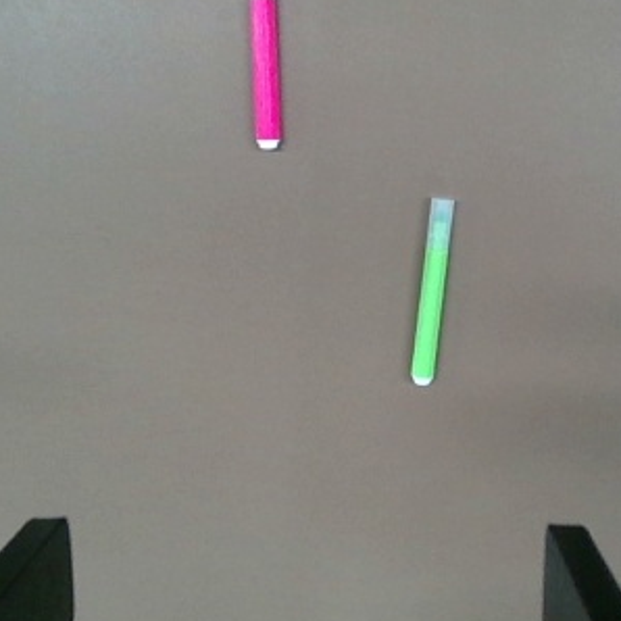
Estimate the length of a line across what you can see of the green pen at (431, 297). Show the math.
True span ~ 13.4 cm
Edge pixels: (421, 384), (443, 198)
Span in the image = sqrt((443 - 421)**2 + (384 - 198)**2) = 187 px
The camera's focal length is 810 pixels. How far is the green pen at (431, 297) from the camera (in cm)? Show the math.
Distance from the camera = focal length * true span / span in the image = 810 * 13.4 / 187 = 58.0 cm
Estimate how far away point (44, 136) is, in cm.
55.0
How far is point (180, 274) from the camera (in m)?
0.567
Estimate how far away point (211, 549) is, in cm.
60.6
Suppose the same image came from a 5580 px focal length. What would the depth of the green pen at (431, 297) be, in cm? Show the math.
Distance from the camera = focal length * true span / span in the image = 5580 * 13.4 / 187 = 399.9 cm
